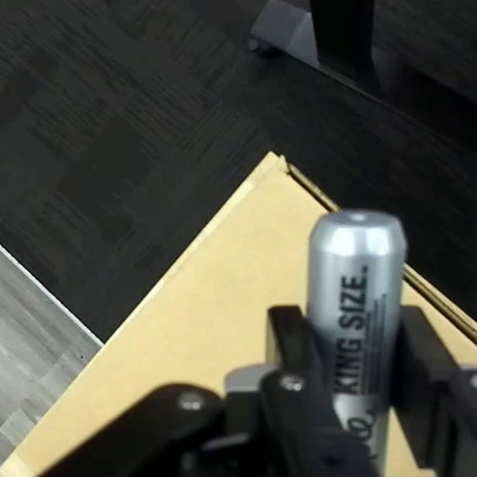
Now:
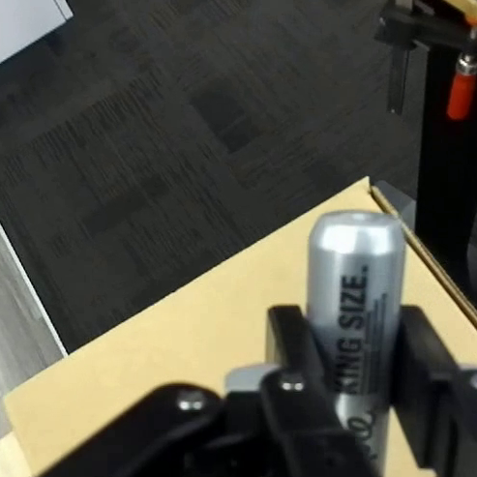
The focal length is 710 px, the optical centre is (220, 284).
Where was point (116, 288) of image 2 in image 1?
[39, 180]
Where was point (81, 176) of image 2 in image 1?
out of view
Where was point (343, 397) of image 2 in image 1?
moved
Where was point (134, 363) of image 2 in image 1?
[123, 390]
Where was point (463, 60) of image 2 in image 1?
out of view
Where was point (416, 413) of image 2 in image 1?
on the gripper
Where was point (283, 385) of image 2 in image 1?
on the gripper
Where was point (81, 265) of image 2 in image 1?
out of view
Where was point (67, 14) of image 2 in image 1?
out of view
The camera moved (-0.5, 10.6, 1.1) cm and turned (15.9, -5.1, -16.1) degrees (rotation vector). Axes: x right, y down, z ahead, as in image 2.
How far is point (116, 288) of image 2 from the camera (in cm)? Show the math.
Match in image 1: (39, 180)
Lens distortion: small
Without the rotation = (39, 180) rotated by (-15.9, 5.1, 16.1) degrees = (114, 340)
Parallax in y = 340 - 288 = 52 px
Pixels from centre = 340 - 284 = 56 px
Depth = (focal length · move down - pixels from centre · move ahead) / parallax = (710 · 10.6 - 56 · 1.1) / 52 = (7526 - 61.6) / 52 = 7464.4 / 52 = 143.5 cm
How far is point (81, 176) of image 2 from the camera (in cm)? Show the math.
Match in image 1: out of view, so can't triangulate
Estimated depth ≈ 156.5 cm
